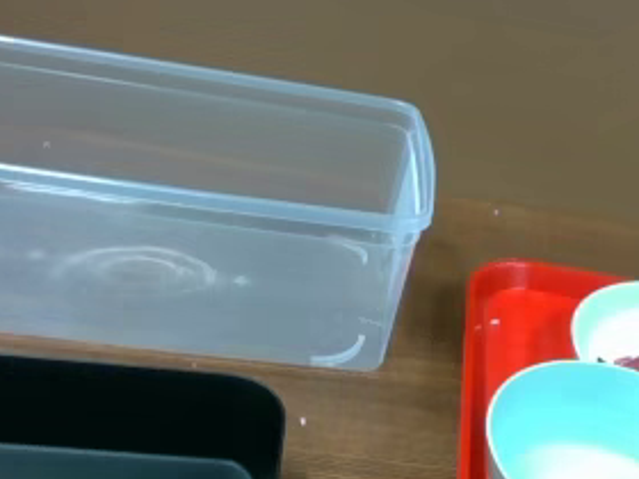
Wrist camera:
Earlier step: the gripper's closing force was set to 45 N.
Is the camera more than 10cm away from the tub near 87,213?
=> yes
Distance of pixel 345,231 from the lens? Reply in plain English.
=> Pixel 345,231 lies at roughly 34cm from the camera.
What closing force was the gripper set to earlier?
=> 45 N
Which is nearest the camera out of pixel 201,96 and pixel 33,199? Reply in plain English.
=> Of pixel 201,96 and pixel 33,199, the one in front from the camera's view is pixel 33,199.
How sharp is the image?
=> It is a little soft and blurry, without much fine detail.
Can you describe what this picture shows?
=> A clear plastic container sits on a brown wooden surface, with a black object at the lower left and a red tray holding two bowls or cups at the right.
Estimate the distance from the camera to pixel 462,345. Reply in plain English.
=> In this image, the depth of pixel 462,345 is roughly 42cm.
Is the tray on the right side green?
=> No, the tray on the right is red.
